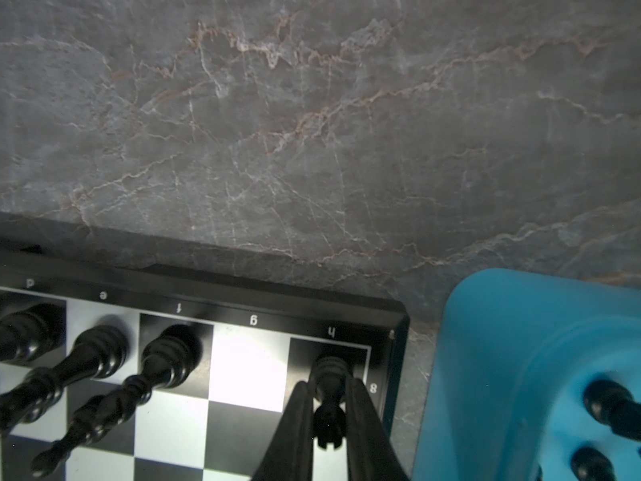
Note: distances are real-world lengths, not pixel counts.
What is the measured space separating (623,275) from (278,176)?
0.505 feet

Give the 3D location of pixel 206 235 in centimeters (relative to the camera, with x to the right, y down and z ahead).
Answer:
(-5.2, -0.2, 12.4)

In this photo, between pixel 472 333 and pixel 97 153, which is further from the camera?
pixel 97 153

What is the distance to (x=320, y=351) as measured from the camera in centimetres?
10.9

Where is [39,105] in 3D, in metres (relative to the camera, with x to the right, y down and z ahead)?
(-0.124, -0.056, 0.122)

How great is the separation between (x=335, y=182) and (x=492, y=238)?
7.2 cm

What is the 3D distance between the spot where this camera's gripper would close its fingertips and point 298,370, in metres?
0.019

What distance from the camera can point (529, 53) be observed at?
10.5 centimetres

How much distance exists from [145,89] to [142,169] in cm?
3.2

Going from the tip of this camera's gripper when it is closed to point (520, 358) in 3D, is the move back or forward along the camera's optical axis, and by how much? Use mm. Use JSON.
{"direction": "back", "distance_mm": 23}

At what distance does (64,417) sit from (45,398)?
50mm

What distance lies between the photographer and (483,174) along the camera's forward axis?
0.112 meters

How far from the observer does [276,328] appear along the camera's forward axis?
0.109m

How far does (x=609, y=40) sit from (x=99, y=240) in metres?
0.229

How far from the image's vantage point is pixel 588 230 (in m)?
0.111

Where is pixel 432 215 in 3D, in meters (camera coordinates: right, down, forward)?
(0.048, -0.010, 0.115)

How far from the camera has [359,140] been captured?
11.4cm

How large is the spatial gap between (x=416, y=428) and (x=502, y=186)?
111 mm

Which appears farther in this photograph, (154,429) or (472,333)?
(154,429)

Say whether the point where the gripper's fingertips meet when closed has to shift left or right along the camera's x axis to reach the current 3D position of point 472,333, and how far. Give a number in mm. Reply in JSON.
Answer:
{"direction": "right", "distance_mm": 53}

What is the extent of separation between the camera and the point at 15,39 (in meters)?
0.119

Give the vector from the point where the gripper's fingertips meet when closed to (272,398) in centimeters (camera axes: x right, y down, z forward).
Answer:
(-2.1, 1.2, 1.9)

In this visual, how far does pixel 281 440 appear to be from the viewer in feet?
0.217

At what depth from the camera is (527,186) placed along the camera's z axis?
111mm
